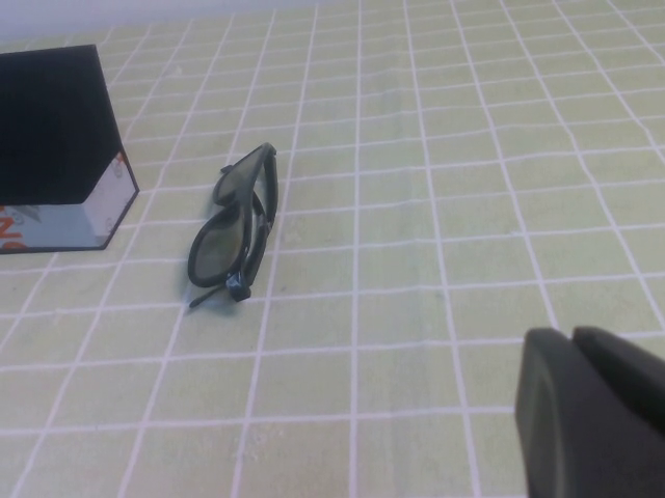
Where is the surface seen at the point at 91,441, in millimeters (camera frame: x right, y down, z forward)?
(-114, 86, 305)

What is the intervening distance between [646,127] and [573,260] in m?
0.158

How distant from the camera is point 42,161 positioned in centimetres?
42.3

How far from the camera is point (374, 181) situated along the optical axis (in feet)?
1.461

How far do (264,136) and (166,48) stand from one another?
263 mm

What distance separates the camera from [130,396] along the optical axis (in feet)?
1.059

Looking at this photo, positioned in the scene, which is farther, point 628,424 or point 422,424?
point 422,424

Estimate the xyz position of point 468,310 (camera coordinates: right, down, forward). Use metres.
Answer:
(0.073, 0.026, 0.336)

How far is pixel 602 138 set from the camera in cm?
44.4

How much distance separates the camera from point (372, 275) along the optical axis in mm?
368

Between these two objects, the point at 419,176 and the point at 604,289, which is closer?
the point at 604,289

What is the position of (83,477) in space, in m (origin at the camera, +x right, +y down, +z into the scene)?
(-0.113, 0.098, 0.290)

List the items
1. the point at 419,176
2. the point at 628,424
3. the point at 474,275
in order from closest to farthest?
1. the point at 628,424
2. the point at 474,275
3. the point at 419,176

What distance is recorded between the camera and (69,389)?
332mm

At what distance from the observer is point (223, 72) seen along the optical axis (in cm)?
63.2

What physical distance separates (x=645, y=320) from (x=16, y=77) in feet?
1.287

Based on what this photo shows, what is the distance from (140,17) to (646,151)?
602mm

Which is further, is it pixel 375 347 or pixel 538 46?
pixel 538 46

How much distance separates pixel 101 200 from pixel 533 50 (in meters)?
0.395

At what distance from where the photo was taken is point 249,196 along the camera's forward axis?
38.5 cm

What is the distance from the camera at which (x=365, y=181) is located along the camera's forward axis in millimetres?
447

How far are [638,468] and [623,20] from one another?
62.5 cm

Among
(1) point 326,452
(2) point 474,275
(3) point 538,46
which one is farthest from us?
(3) point 538,46
